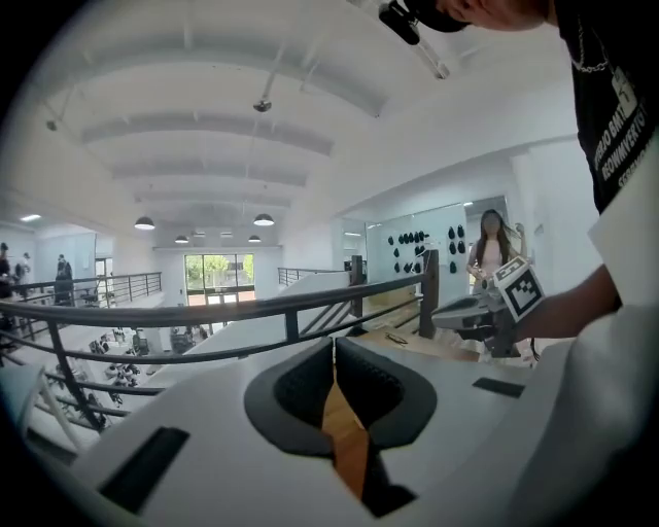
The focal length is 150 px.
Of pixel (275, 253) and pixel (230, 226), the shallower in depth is pixel (230, 226).
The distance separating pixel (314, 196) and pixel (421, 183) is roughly 2.8 m.
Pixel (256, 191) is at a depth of 4.5 m.
